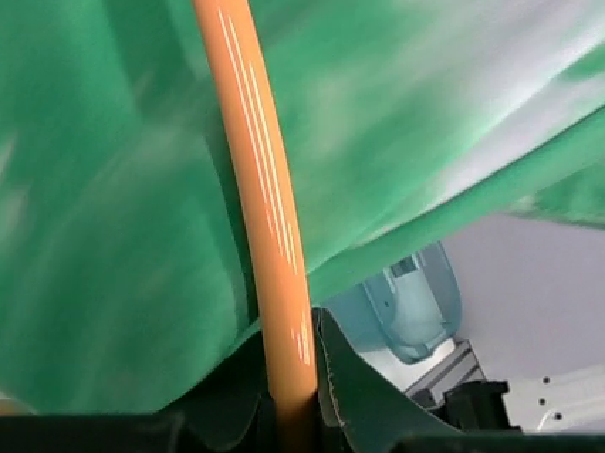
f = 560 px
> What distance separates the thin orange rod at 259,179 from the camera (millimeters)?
Around 90 millimeters.
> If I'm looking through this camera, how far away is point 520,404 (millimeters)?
560 millimeters or so.
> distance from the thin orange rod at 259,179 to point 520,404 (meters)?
Approximately 0.557 meters.
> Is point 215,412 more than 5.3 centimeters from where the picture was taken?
Yep
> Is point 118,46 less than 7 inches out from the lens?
Yep
